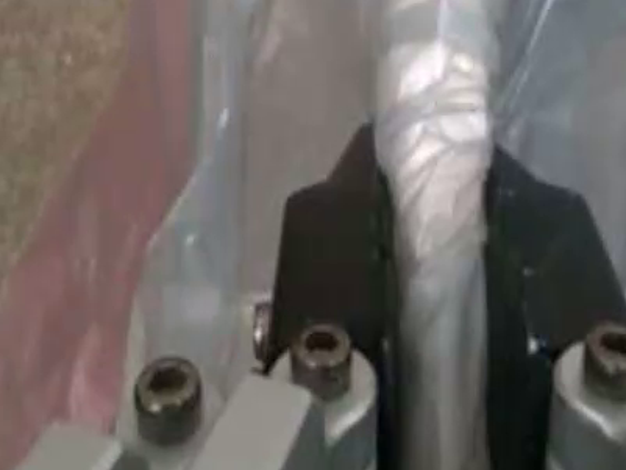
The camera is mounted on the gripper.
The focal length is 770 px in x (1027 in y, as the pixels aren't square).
<question>Say whether the spot at (58, 0) sits closer to the lens than the spot at (442, 128) does. (yes/no)</question>
<answer>No.</answer>
<question>What is the distance between the camera and the spot at (77, 71)? Answer in cm. Tell me briefly.</question>
<answer>Around 40.7 cm.</answer>
<question>Depth of the spot at (77, 7) from the viewer? Answer in cm. Tell me briefly.</question>
<answer>41.8 cm from the camera.</answer>
<question>How far is it from the spot at (442, 128) over to the spot at (77, 71)? Answer in cm. Answer in a sentence.</question>
<answer>That's roughly 33.1 cm.</answer>
